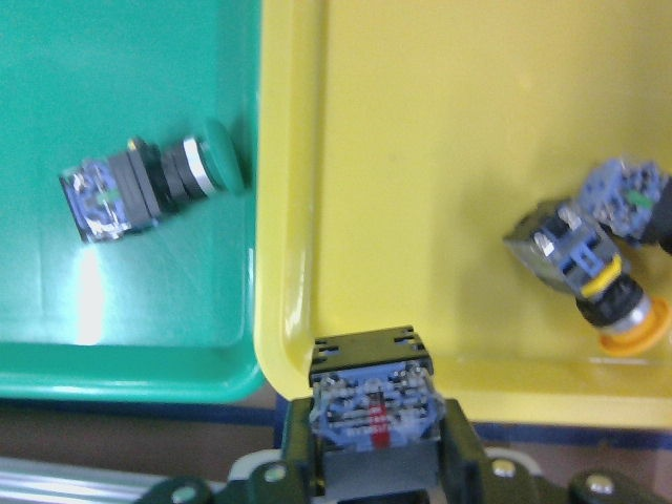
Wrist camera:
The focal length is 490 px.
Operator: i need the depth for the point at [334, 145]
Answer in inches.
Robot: 9.9 inches
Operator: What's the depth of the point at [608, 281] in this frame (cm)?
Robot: 22.4 centimetres
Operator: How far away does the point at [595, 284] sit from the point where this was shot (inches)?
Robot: 8.8 inches
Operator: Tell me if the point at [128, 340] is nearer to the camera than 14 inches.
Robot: yes
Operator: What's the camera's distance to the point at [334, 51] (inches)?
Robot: 9.7 inches
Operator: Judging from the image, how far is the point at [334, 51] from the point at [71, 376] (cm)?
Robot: 20.5 centimetres
